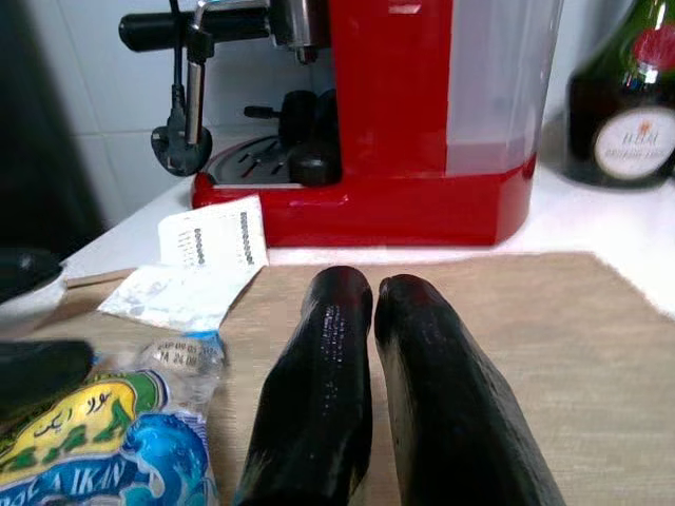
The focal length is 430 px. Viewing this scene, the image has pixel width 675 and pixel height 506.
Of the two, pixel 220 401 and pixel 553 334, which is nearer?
pixel 220 401

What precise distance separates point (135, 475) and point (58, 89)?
587 mm

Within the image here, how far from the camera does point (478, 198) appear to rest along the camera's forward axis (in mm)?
278

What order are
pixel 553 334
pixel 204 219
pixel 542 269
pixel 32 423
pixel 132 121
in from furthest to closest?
pixel 132 121 > pixel 204 219 > pixel 542 269 > pixel 553 334 > pixel 32 423

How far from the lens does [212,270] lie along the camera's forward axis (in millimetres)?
272

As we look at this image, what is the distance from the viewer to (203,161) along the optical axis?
0.354m

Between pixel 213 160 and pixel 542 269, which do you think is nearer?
pixel 542 269

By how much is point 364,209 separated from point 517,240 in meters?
0.112

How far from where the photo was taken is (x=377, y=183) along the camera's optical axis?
28.4 cm

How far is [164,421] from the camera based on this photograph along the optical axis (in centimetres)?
13.3

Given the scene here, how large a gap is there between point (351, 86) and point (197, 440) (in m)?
0.212

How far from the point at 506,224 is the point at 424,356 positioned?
9.83 inches

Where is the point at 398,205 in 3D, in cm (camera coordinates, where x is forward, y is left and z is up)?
(28.8, -4.2, 2.8)

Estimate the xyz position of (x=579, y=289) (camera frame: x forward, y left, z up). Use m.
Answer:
(0.235, -0.137, -0.024)

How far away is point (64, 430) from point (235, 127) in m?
0.437

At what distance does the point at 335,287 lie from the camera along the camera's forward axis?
89mm

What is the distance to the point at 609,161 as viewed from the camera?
355 mm

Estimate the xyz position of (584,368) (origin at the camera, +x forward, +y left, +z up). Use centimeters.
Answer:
(18.1, -10.8, -5.3)

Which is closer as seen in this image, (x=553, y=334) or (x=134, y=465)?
(x=134, y=465)

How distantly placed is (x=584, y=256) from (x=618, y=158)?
0.138m

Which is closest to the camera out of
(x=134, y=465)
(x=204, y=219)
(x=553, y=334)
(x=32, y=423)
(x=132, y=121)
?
(x=134, y=465)

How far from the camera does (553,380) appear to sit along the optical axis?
0.176 m

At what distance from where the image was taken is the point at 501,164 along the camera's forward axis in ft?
0.885
